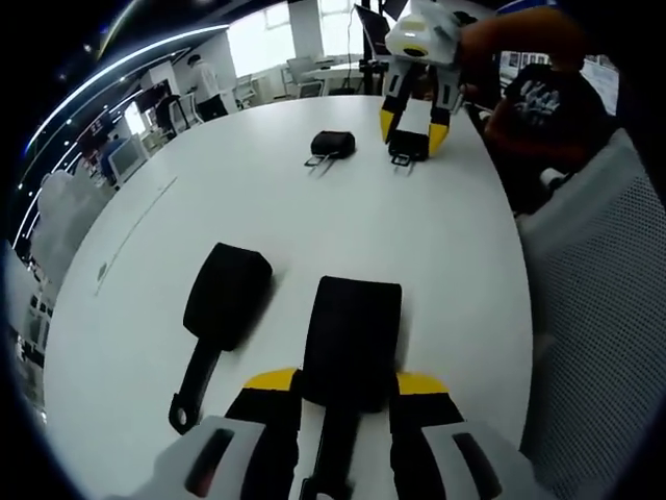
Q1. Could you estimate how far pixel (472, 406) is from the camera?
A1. Approximately 10.2 centimeters

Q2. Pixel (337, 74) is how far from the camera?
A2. Approximately 129.3 centimeters

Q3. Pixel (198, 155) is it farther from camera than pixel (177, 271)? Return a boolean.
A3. True

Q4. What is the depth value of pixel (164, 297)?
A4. Approximately 16.6 centimeters

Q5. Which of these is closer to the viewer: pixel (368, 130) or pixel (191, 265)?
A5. Pixel (191, 265)

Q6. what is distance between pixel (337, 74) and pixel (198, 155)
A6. Approximately 162.9 centimeters

